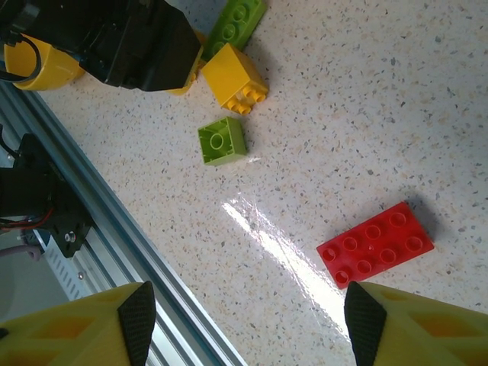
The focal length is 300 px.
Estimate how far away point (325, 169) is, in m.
0.22
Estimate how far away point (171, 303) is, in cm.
30.1
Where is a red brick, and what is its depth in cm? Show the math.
Pixel: (376, 243)
Edges: (328, 272), (420, 223)
Size in pixels = √((420 − 328)² + (272 − 223)²) = 104 px
True size ≈ 6.4 cm
Depth = focal length × true size / size in pixels = 300 × 6.4 / 104 = 18.5 cm
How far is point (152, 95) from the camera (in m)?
0.31
